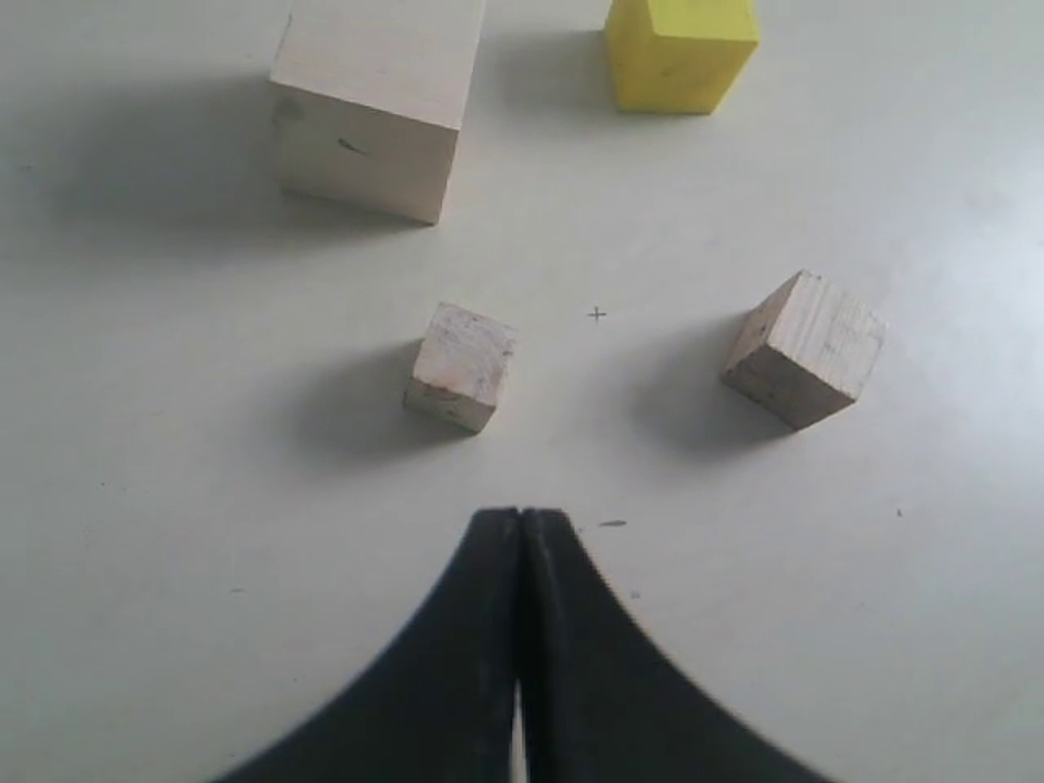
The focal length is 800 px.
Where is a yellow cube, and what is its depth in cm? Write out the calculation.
Position in the image: (679, 53)
Edge pixels: (610, 57), (749, 57)
Apparent size = 749 - 610 = 139 px
True size ≈ 7.7 cm
Distance from the camera = focal length * true size / apparent size = 800 * 7.7 / 139 = 44.3 cm
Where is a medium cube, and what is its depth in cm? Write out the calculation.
Position in the image: (371, 74)
Edge pixels: (271, 73), (461, 113)
Apparent size = sqrt((461 - 271)^2 + (113 - 73)^2) = 194 px
True size ≈ 7.8 cm
Distance from the camera = focal length * true size / apparent size = 800 * 7.8 / 194 = 32.2 cm
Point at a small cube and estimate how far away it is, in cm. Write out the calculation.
Position in the image: (806, 351)
Edge pixels: (768, 409), (846, 294)
Apparent size = sqrt((846 - 768)^2 + (409 - 294)^2) = 139 px
True size ≈ 6.6 cm
Distance from the camera = focal length * true size / apparent size = 800 * 6.6 / 139 = 38.0 cm
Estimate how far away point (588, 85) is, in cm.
46.5
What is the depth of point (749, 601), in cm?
37.0
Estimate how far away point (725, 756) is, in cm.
6.2
